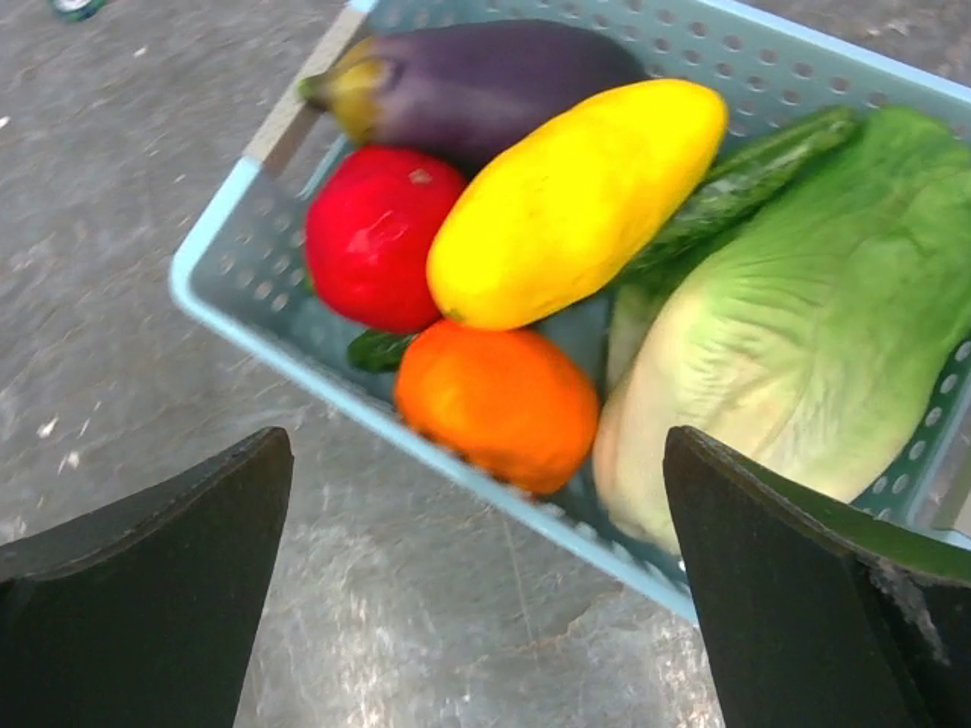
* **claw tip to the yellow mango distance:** 97 mm.
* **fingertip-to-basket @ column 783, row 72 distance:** 211 mm.
